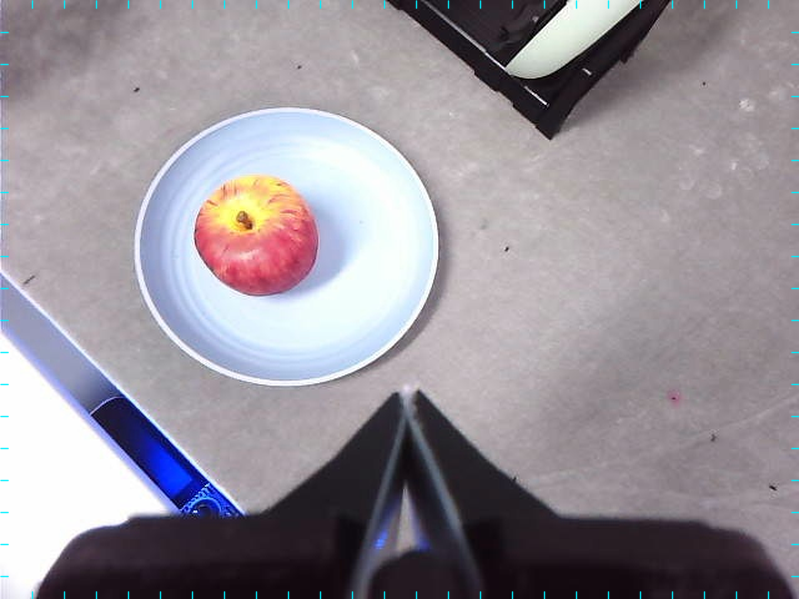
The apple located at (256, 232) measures 7.4 cm across.
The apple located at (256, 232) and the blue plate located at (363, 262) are 9.6 cm apart.
